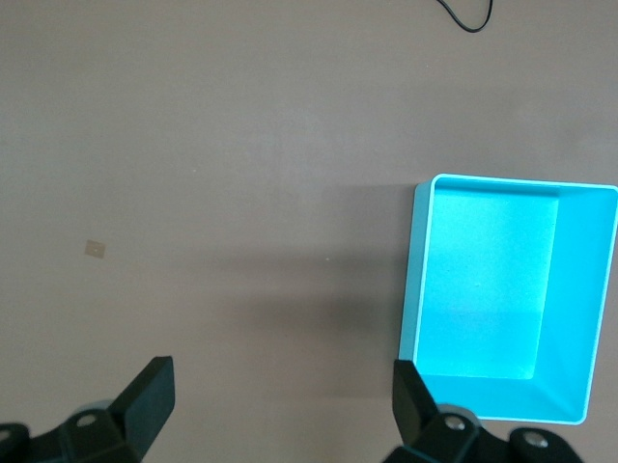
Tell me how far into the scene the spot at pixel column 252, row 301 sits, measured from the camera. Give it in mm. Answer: Roughly 571 millimetres.
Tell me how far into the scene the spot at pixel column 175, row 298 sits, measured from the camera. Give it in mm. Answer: Roughly 569 millimetres.
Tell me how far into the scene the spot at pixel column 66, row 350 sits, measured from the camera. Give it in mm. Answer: Roughly 576 millimetres.
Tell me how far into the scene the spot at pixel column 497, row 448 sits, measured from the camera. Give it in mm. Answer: Roughly 101 millimetres.
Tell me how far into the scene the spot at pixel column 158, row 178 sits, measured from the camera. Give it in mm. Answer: Roughly 550 millimetres.
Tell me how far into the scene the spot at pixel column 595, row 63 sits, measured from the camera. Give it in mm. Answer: Roughly 539 millimetres.
